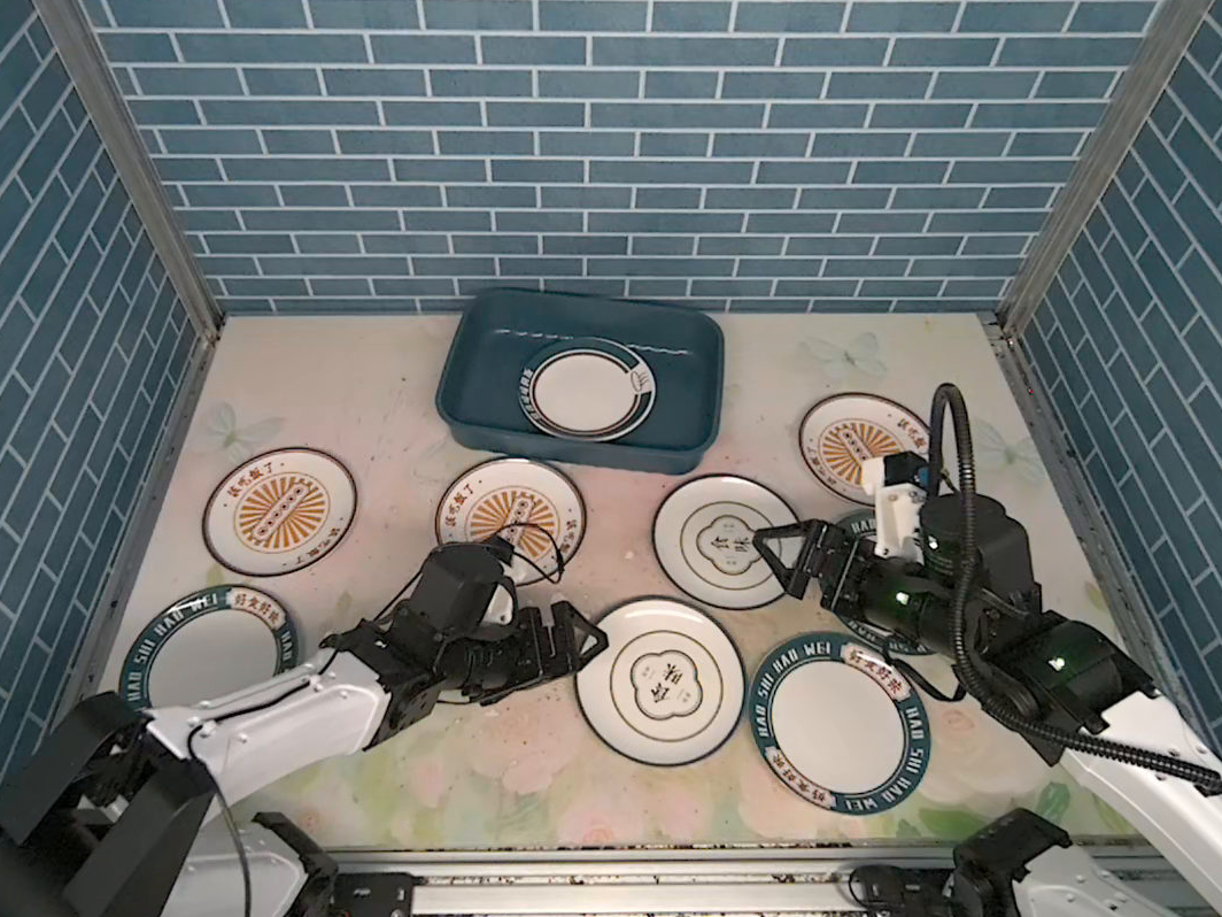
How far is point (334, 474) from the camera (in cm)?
106.0
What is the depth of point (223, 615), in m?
0.941
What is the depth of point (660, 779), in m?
0.834
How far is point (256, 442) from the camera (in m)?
1.108
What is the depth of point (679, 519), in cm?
102.1
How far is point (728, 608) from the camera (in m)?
0.936
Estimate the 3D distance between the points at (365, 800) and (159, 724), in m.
0.407
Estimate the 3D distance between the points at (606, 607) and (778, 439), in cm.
33.4
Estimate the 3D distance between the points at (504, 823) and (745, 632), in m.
0.320
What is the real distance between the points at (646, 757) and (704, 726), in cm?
7.1
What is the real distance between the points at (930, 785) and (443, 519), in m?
0.586
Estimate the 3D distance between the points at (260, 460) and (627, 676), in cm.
53.0
